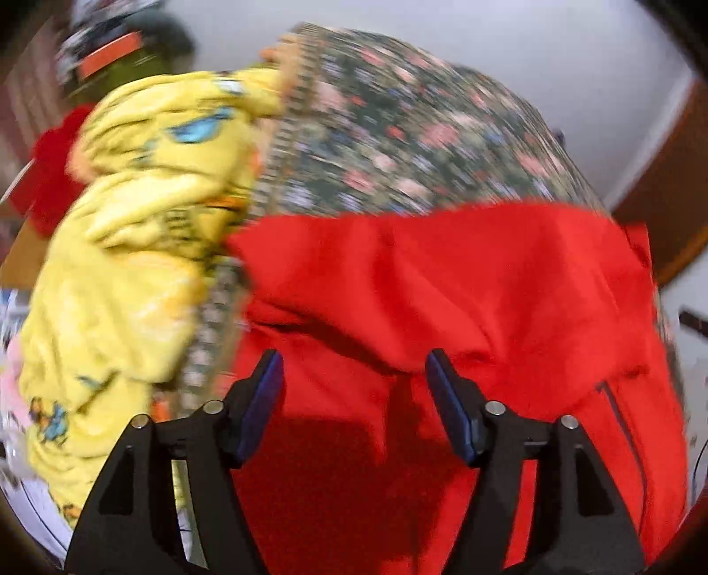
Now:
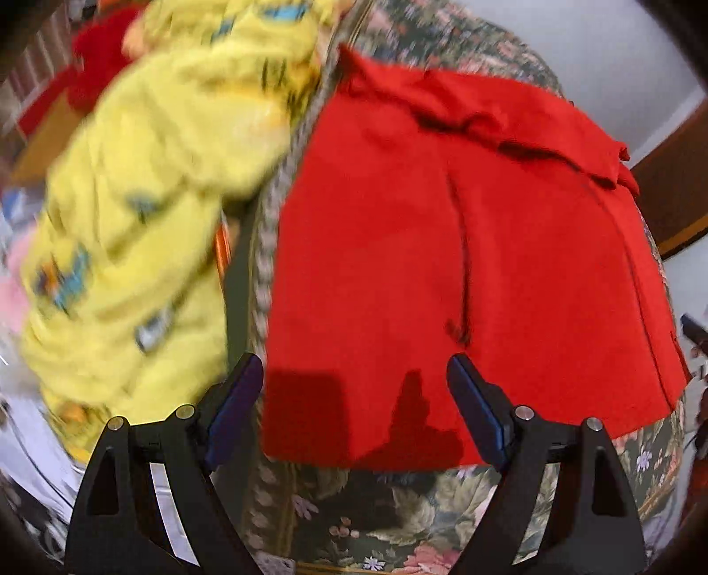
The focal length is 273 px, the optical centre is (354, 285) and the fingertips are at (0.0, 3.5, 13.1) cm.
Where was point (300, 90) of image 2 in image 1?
[214, 236]
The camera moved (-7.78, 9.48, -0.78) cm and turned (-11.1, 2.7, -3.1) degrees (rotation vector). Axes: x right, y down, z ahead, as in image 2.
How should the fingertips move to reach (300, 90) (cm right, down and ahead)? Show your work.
In image 1: (214, 236)
Lens distortion: large, but it mostly cancels out here
Without the rotation = (214, 236) rotated by (11.1, -2.7, 3.1) degrees = (193, 168)
Disparity in x = 193 - 300 = -107 px
Pixels from centre = 193 - 354 = -161 px
Depth = (focal length * move right - pixels from centre * move ahead) / disparity = (273 * (-7.78) - (-161) * (-0.78)) / (-107) = (-2123.94 - 125.58) / (-107) = -2249.52 / (-107) = 21.0 cm
Right of the camera ≈ -5.3 cm
Down from the camera ≈ -18.8 cm
From the fingertips = (right, down, depth) - fingertips = (-5.3, -18.8, 21.0) - (0.0, 3.5, 13.1) = (-5.3, -22.3, 7.9) cm
Is that point where the fingertips would close? no
